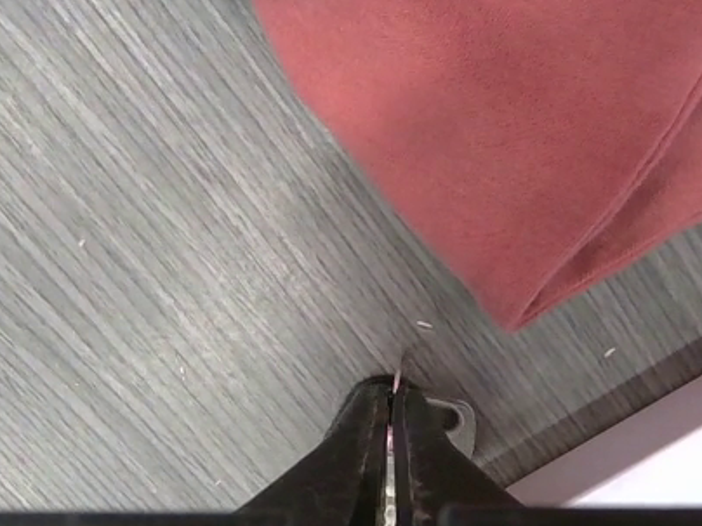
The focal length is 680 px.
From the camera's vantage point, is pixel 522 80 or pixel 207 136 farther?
pixel 207 136

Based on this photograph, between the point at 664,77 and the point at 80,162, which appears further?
the point at 80,162

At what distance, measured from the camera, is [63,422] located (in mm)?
163

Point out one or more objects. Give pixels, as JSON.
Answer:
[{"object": "silver key", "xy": [449, 414]}]

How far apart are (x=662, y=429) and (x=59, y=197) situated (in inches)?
5.45

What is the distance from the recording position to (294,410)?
0.516ft

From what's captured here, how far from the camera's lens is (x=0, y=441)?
16.5 centimetres

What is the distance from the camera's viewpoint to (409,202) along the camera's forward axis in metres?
0.132

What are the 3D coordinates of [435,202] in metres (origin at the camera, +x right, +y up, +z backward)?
(0.016, 0.011, -0.129)

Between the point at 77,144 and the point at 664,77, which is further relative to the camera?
the point at 77,144

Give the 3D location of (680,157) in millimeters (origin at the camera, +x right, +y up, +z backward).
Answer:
(61, 20, -124)

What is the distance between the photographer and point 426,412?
12.0 cm

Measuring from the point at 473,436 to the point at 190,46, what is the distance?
0.339ft

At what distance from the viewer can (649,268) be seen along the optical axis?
144 millimetres

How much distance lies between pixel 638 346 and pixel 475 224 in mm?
53

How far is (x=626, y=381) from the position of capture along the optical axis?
0.149 meters

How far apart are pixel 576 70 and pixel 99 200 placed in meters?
0.100

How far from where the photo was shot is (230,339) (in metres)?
0.155
